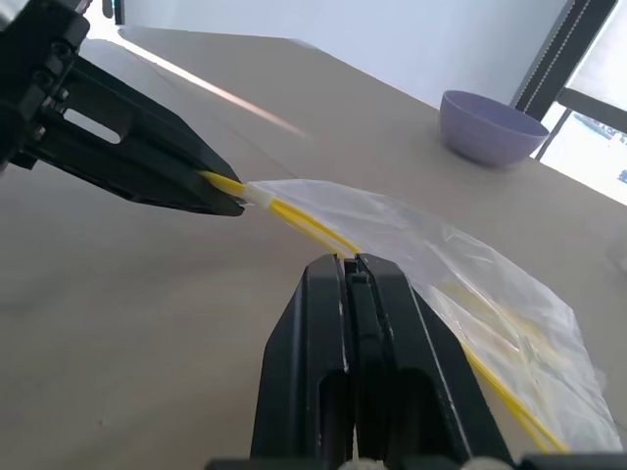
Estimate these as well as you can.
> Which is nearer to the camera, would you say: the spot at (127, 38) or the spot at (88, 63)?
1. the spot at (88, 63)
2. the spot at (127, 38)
1. the spot at (88, 63)
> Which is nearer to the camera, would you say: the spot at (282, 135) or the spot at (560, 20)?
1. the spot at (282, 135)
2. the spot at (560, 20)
1. the spot at (282, 135)
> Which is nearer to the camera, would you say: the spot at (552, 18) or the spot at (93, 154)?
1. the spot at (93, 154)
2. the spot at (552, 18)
1. the spot at (93, 154)
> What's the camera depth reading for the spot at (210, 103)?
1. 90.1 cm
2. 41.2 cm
2. 41.2 cm
